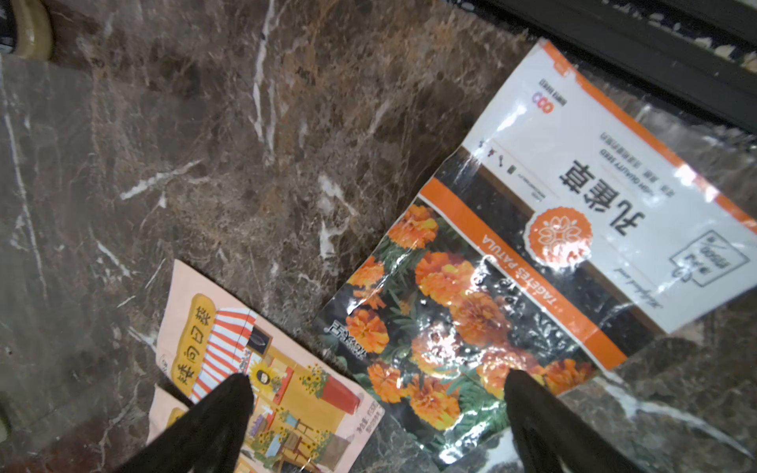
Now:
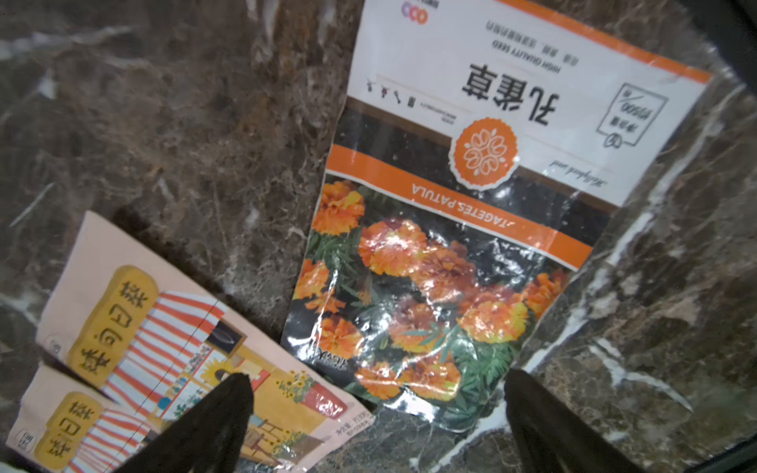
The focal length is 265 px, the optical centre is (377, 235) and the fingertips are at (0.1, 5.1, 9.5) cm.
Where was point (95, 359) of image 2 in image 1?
[185, 372]
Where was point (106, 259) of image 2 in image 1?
[186, 293]
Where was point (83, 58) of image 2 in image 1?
[178, 182]
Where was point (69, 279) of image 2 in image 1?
[169, 312]
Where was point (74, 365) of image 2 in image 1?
[175, 379]
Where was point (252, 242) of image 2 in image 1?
[276, 287]
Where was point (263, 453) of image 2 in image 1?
[303, 458]
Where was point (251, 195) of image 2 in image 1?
[272, 253]
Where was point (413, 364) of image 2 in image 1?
[421, 383]
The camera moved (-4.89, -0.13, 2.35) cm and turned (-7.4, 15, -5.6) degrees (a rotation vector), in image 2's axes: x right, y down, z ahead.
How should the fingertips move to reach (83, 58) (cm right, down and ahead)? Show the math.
Match in image 1: (178, 182)
Lens distortion: small
With the camera's turn undone = (178, 182) rotated by (7.4, -15, 5.6) degrees = (35, 92)
Shift in x = 35 - 83 = -48 px
Pixels from centre = 35 - 377 = -342 px
Depth = (focal length · move right - pixels from centre · move ahead) / shift = (265 · (-4.89) - (-342) · 2.35) / (-48) = (-1295.85 - (-803.7)) / (-48) = -492.15 / (-48) = 10.3 cm
Right of the camera ≈ -11.5 cm
Down from the camera ≈ -6.4 cm
Offset = (right, down, depth) - fingertips = (-11.5, -6.4, 10.3) - (0.1, 5.1, 9.5) = (-11.6, -11.5, 0.8) cm
Would closing now pinch that exact spot? no
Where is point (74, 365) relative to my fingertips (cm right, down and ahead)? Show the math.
Match in image 1: (175, 379)
Lens distortion: small
With the camera's turn undone = (175, 379) rotated by (7.4, -15, 5.6) degrees = (39, 344)
Shift in x = 39 - 74 = -35 px
Pixels from centre = 39 - 377 = -338 px
Depth = (focal length · move right - pixels from centre · move ahead) / shift = (265 · (-4.89) - (-338) · 2.35) / (-35) = (-1295.85 - (-794.3)) / (-35) = -501.55 / (-35) = 14.3 cm
Right of the camera ≈ -16.4 cm
Down from the camera ≈ 6.6 cm
Offset = (right, down, depth) - fingertips = (-16.4, 6.6, 14.3) - (0.1, 5.1, 9.5) = (-16.5, 1.5, 4.8) cm
Would closing now pinch that exact spot? no
